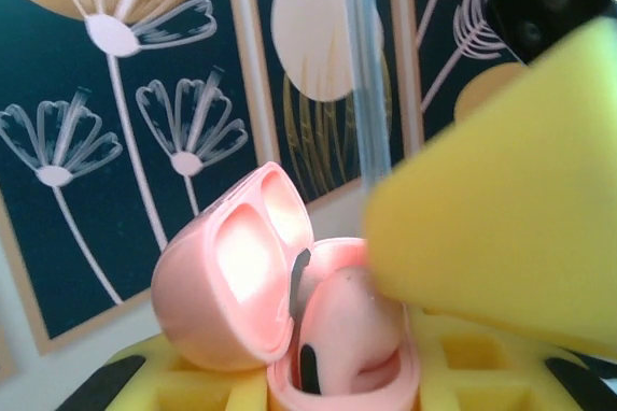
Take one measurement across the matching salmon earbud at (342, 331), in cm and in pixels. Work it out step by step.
Real size: about 1.6 cm
Edges: (299, 331), (404, 331)
Apparent size = 404 - 299 = 105 px
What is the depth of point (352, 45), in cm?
78.9
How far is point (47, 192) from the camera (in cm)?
42.4
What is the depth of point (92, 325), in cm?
46.4
